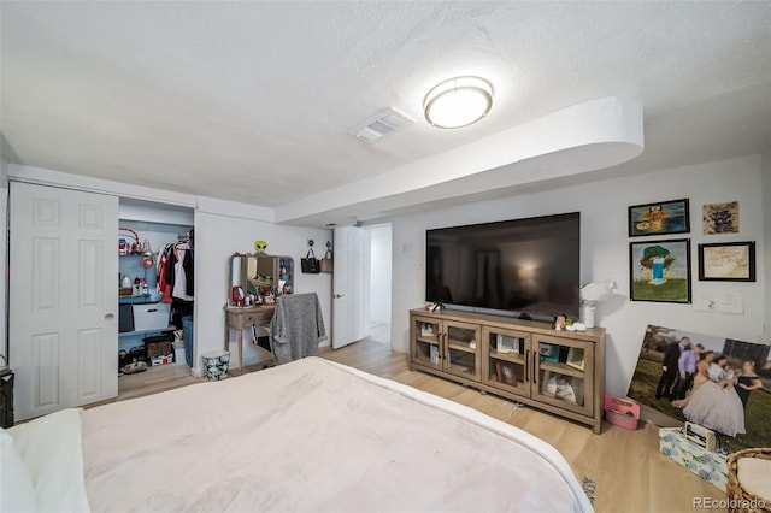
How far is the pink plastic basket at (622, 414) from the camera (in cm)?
235.3
